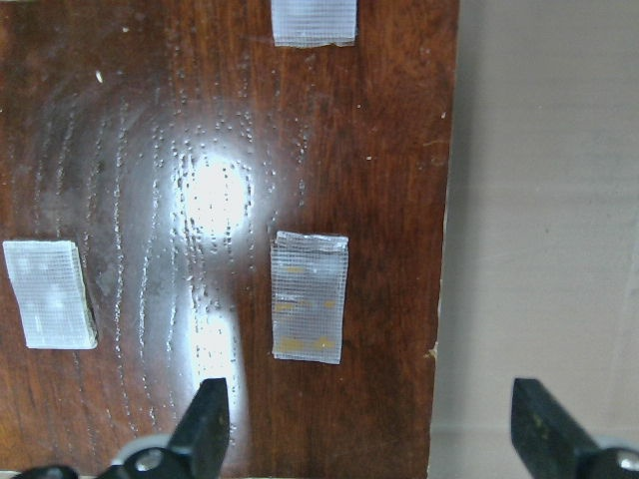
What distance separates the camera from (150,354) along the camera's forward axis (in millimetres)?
219

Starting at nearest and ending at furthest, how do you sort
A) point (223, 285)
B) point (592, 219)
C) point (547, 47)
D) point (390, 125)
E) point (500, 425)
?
point (390, 125), point (223, 285), point (547, 47), point (592, 219), point (500, 425)

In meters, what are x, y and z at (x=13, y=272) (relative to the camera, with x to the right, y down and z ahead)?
(-0.139, 0.014, 0.208)

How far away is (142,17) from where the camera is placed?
0.594 feet

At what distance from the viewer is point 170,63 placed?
0.607 ft

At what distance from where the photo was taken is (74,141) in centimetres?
19.4

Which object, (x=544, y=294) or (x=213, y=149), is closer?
(x=213, y=149)

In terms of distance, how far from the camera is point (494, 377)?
43.4cm

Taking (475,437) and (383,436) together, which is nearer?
(383,436)

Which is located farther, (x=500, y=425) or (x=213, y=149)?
(x=500, y=425)

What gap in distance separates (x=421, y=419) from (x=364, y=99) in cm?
15.0

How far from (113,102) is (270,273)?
0.316ft

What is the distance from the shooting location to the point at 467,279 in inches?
16.16

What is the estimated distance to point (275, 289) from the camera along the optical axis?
0.683 ft

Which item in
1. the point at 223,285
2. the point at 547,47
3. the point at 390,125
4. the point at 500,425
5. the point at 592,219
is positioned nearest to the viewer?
the point at 390,125

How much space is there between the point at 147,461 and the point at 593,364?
1.455ft

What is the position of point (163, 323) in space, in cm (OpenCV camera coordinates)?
(-7.4, 3.8, 21.5)

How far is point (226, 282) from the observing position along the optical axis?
0.209 metres

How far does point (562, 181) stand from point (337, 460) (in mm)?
294

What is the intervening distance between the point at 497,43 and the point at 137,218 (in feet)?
1.002

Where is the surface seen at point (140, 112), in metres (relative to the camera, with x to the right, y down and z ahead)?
(-0.075, -0.053, 0.190)

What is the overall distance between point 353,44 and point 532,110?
0.818 ft

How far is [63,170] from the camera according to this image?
0.197 m
